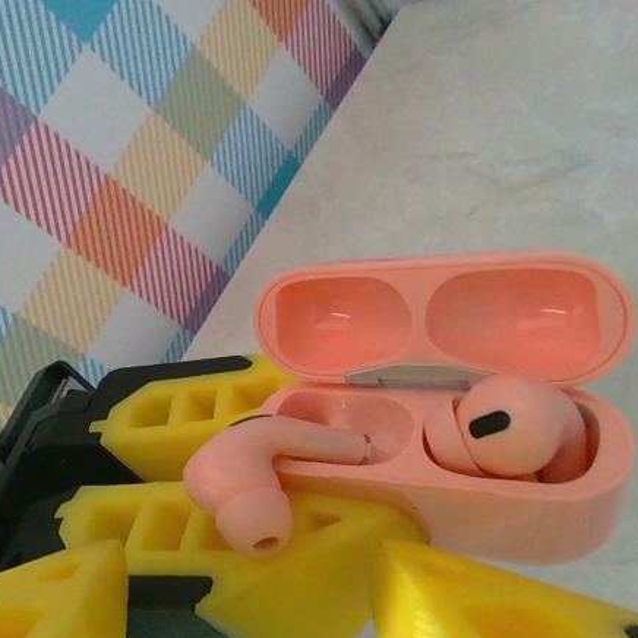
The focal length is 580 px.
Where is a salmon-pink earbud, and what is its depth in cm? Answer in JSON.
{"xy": [515, 428], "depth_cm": 7.9}
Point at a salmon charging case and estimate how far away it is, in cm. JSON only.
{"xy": [382, 340], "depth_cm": 10.2}
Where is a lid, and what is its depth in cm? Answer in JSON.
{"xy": [545, 315], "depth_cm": 8.9}
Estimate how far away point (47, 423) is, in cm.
13.5
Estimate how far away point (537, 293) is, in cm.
8.8
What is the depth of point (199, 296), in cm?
70.1
